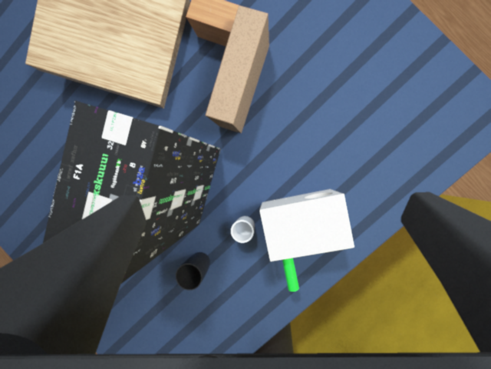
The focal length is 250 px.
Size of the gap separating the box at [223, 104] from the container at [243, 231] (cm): 12.3 cm
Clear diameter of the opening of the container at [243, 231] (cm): 2.8 cm
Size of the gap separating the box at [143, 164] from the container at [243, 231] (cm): 5.3 cm
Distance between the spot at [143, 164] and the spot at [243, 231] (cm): 22.8 cm
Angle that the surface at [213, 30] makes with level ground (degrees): 90°
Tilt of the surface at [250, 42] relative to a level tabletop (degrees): 0°
